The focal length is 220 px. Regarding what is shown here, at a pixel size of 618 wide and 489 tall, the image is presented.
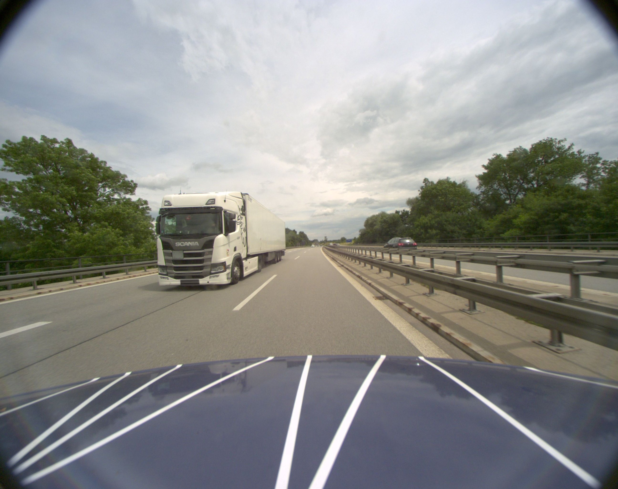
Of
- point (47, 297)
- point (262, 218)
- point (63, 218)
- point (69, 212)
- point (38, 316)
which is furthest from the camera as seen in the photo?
point (69, 212)

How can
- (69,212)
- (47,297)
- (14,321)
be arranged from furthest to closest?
(69,212) → (47,297) → (14,321)

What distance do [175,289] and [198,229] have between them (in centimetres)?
302

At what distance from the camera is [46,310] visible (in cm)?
599

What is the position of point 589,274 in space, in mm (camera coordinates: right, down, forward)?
(4014, 402, 3124)

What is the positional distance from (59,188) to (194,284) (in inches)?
1046

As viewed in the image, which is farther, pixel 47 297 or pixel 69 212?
pixel 69 212

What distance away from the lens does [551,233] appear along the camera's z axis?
2379cm

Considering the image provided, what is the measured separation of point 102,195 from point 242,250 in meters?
27.3

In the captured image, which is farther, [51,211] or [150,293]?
[51,211]

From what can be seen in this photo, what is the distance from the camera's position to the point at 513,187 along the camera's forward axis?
185ft

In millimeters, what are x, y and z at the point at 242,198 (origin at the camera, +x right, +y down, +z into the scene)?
(-3043, -2164, 9681)

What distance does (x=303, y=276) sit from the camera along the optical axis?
11122 millimetres

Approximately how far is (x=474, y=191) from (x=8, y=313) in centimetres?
7097

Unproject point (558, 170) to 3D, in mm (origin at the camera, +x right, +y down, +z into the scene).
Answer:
(51778, -15832, 45263)

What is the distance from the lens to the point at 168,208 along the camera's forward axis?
7839 millimetres

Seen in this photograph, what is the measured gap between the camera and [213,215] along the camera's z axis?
761cm

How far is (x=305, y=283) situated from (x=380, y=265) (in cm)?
323

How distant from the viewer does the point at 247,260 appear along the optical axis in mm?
11355

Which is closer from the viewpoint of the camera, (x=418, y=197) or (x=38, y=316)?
(x=38, y=316)

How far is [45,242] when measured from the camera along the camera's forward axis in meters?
19.8

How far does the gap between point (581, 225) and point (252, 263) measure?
31.2 metres

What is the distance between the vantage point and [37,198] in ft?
63.0
